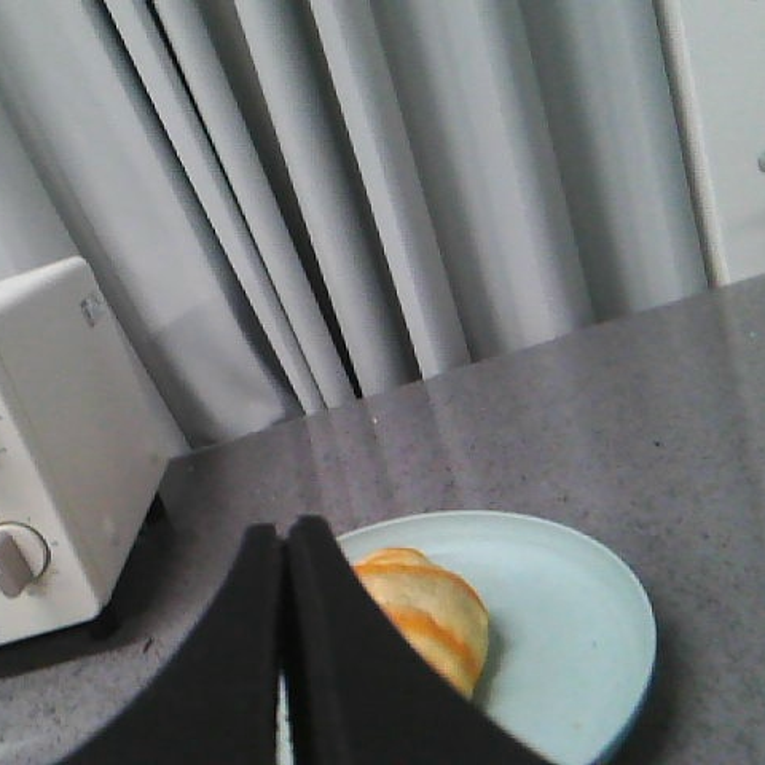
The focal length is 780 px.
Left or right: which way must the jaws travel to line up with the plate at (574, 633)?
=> Right.
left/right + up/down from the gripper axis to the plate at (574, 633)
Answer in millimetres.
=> Right 121 millimetres / down 150 millimetres.
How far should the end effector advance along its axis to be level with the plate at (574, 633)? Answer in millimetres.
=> 169 millimetres.
